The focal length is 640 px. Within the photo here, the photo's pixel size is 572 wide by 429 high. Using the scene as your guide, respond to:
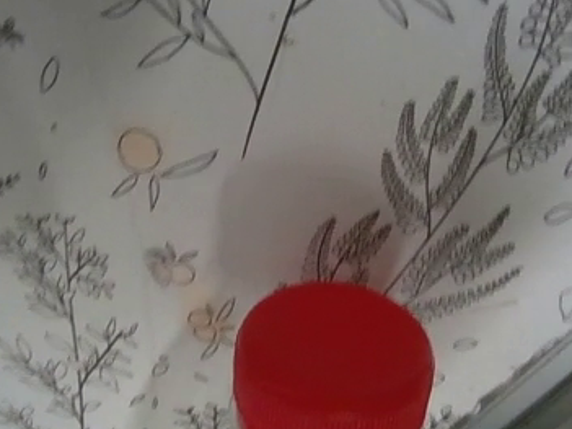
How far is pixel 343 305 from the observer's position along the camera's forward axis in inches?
4.13

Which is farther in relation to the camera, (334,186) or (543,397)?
(543,397)

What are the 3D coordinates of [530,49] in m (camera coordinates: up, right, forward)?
(0.024, 0.035, 0.095)

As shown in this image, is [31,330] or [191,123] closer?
[191,123]

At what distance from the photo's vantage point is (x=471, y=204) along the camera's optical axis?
0.363 ft

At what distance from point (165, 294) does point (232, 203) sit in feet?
0.093

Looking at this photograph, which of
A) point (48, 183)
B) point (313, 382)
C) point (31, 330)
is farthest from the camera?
point (31, 330)

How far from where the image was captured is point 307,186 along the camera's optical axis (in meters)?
0.112

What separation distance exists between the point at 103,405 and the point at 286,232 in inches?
2.90

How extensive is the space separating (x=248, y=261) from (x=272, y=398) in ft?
0.122

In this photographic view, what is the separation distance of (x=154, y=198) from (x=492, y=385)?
0.081 metres

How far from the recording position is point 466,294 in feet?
0.401

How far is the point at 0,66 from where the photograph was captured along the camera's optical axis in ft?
0.346

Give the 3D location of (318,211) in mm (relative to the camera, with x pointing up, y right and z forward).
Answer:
(0, 6, 115)

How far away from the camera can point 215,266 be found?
0.411 ft

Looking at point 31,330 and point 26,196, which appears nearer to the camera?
point 26,196

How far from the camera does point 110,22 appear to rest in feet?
0.325

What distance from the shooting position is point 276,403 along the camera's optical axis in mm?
91

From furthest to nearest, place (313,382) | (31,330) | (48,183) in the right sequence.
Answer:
(31,330), (48,183), (313,382)

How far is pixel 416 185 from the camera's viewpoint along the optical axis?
0.360 feet

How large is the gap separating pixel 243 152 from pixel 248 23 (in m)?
0.022

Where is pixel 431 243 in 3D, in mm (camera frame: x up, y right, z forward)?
(-5, 26, 117)

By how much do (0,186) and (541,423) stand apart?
0.126 metres
